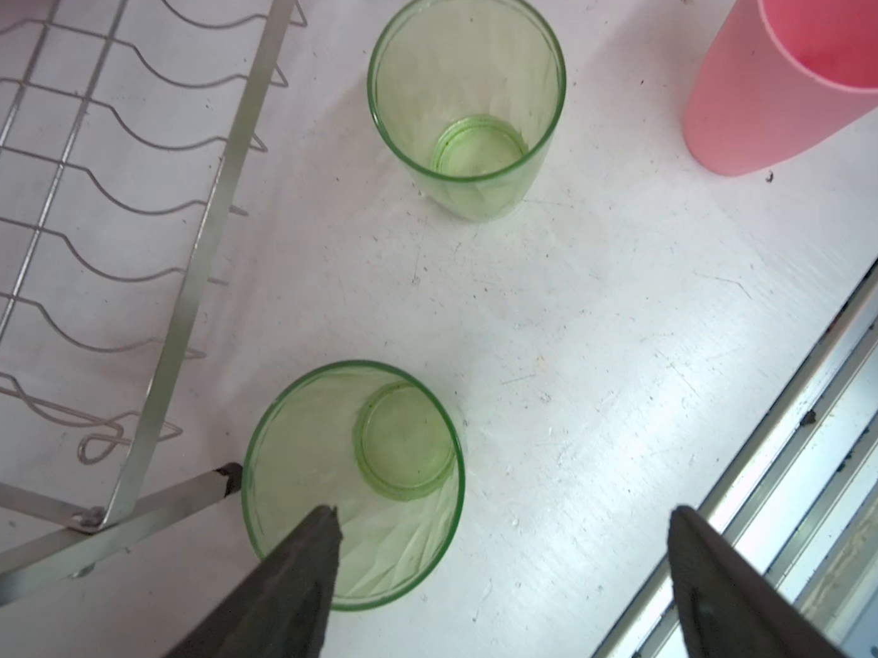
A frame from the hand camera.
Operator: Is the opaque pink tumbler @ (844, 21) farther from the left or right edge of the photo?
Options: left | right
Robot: left
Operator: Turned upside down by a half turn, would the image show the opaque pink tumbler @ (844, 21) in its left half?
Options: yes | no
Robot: yes
